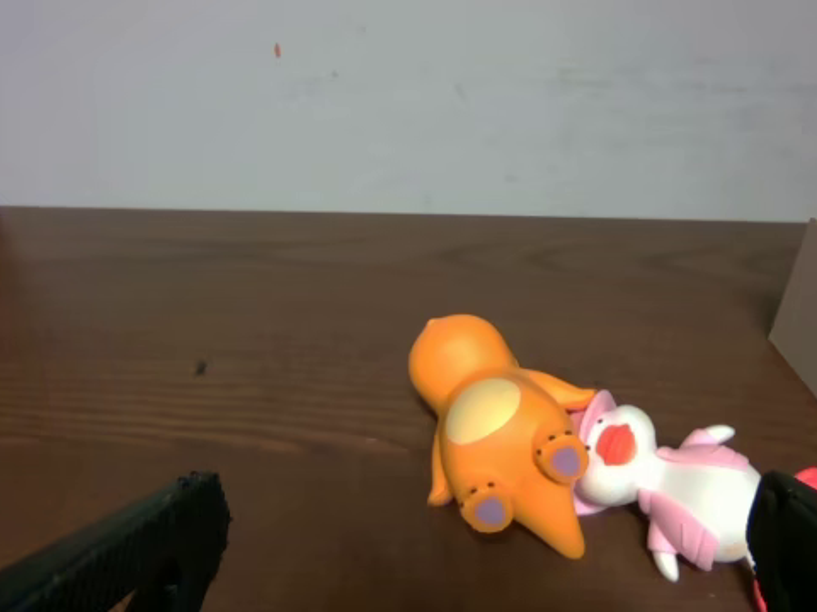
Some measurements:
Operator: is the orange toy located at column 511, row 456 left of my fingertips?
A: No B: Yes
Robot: A
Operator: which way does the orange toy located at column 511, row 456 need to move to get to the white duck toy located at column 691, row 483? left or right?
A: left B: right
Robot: B
